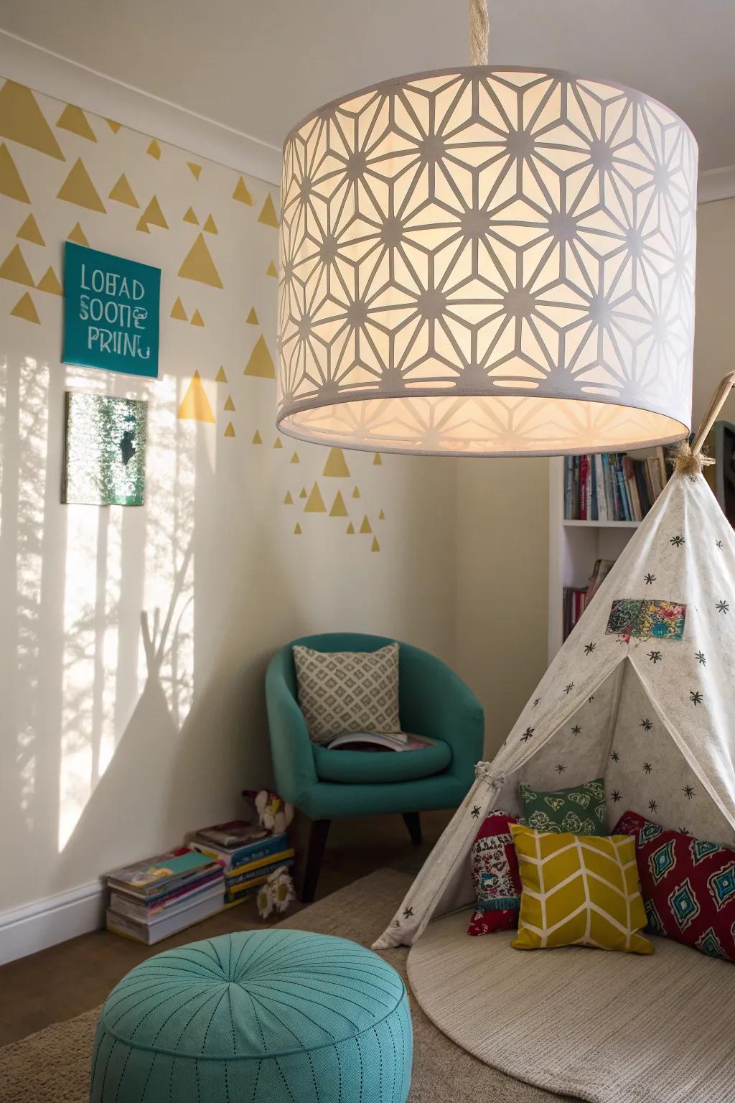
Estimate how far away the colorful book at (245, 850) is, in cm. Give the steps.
Edges: (196, 851), (286, 834)
True size ≈ 30.9 cm
Size in pixels = √((286 - 196)² + (851 - 834)²) = 92 px
Focal length ≈ 920 px
Depth = focal length · true size / size in pixels = 920 · 30.9 / 92 = 309.0 cm
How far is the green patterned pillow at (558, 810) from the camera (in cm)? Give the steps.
Edges: (521, 813), (606, 806)
True size ≈ 26.0 cm
Size in pixels = √((606 - 521)² + (813 - 806)²) = 85 px
Depth = focal length · true size / size in pixels = 920 · 26.0 / 85 = 281.4 cm
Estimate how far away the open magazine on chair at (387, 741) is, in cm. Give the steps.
Edges: (329, 742), (435, 741)
True size ≈ 36.8 cm
Size in pixels = √((435 - 329)² + (742 - 741)²) = 106 px
Depth = focal length · true size / size in pixels = 920 · 36.8 / 106 = 319.4 cm
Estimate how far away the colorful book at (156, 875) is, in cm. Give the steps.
Edges: (110, 889), (215, 858)
True size ≈ 34.1 cm
Size in pixels = √((215 - 110)² + (889 - 858)²) = 109 px
Depth = focal length · true size / size in pixels = 920 · 34.1 / 109 = 287.8 cm
